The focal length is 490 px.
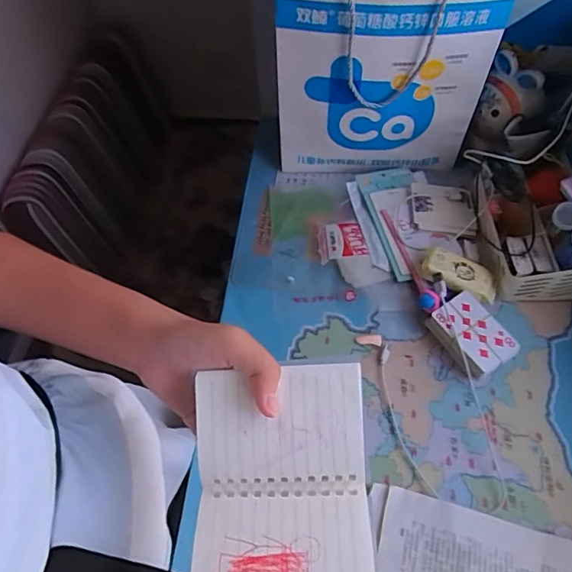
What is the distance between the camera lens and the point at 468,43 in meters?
0.531

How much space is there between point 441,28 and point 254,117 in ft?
3.836

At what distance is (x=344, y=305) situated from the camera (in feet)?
2.032

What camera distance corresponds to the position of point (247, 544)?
29.6cm

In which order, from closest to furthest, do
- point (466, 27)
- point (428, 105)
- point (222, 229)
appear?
1. point (466, 27)
2. point (428, 105)
3. point (222, 229)

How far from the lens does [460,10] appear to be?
0.494 metres

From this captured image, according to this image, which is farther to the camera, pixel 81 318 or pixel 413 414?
pixel 413 414

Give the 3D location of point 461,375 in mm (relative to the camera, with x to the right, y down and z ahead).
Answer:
(204, 102, 576)

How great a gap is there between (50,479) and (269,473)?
12.9 centimetres

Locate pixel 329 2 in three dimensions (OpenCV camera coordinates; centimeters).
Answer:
(4.6, -29.7, 48.7)

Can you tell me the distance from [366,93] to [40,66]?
3.247 ft

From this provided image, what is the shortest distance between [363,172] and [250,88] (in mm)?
938

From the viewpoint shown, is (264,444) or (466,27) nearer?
(264,444)

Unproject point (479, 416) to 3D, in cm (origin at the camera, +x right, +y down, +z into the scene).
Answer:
(21.5, 14.3, 55.5)

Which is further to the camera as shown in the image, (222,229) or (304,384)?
(222,229)

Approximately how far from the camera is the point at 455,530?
0.485 metres

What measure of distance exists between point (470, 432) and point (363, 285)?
206 millimetres

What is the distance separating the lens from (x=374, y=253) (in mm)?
643

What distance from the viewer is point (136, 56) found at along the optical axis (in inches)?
55.66

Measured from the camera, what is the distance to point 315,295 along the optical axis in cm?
62.9

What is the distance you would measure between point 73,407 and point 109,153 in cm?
109.6

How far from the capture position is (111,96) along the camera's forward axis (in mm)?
1317

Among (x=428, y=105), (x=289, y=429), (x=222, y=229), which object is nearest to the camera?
(x=289, y=429)
